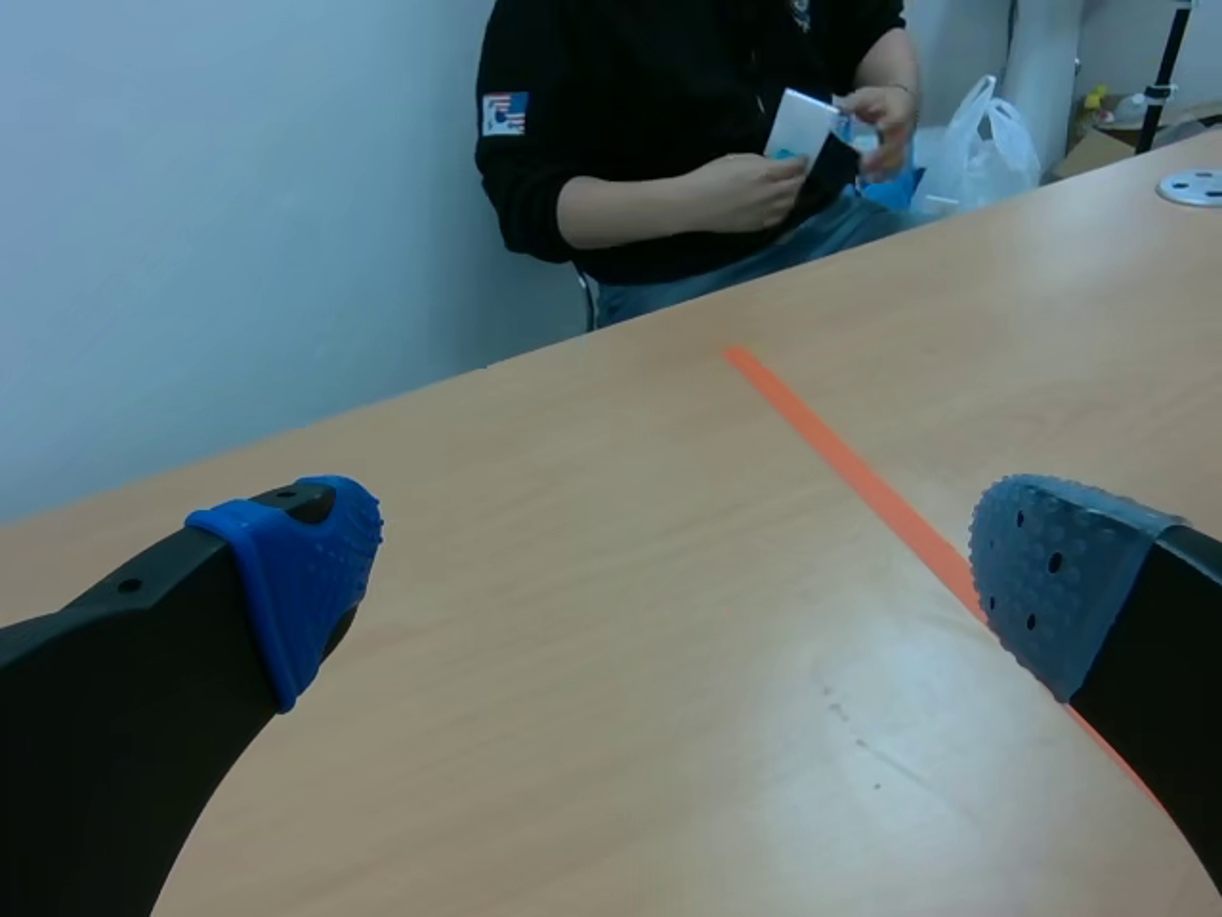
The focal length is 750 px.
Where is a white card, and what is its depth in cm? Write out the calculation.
Location: (804, 125)
Endpoints: (775, 121), (825, 141)
Span in pixels = sqrt((825 - 775)^2 + (141 - 121)^2) = 54 px
Physical span: about 6.0 cm
Depth = focal length * physical span / span in pixels = 750 * 6.0 / 54 = 83.3 cm
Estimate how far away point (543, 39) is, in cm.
84.4
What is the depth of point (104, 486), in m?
0.856
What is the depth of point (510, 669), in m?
0.391
